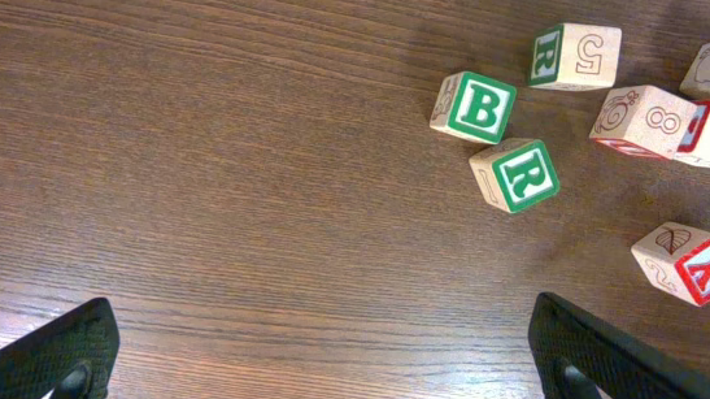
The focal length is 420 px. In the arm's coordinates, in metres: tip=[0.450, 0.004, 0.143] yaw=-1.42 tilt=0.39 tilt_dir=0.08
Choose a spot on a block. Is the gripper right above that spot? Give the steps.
Block: at (684, 257)
Spot straight below the gripper: (318, 210)
Gap right in the picture: about 0.198 m
Gap up in the picture: about -0.020 m
Picture right, in the arm's axes = (cos(yaw), sin(yaw)) = (cos(-1.42), sin(-1.42)) = (0.150, -0.989)
Picture up, in the arm's axes = (-sin(yaw), cos(yaw)) = (0.989, 0.150)
Move = gap right * picture right + gap up * picture up = 0.198 * (0.150, -0.989) + (-0.020) * (0.989, 0.150) = (0.010, -0.199) m
Goal = tip + move = (0.450, 0.004) + (0.010, -0.199) = (0.460, -0.195) m
Length of the move = sqrt(0.010^2 + (-0.199)^2) = 0.199 m
Lined up (within 0.02 m)? 0.199 >= 0.02, so no
